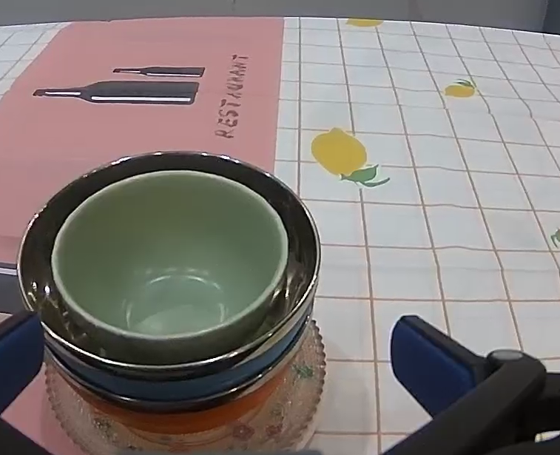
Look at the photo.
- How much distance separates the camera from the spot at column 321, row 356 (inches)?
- Estimated at 11.7 inches.
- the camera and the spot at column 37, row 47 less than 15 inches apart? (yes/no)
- No
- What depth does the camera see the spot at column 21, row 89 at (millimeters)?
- Roughly 570 millimeters.
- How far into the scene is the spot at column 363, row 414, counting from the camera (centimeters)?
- About 31.2 centimeters.
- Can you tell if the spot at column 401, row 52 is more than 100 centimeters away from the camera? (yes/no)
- No
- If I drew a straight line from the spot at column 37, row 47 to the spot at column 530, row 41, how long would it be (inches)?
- Estimated: 26.8 inches.
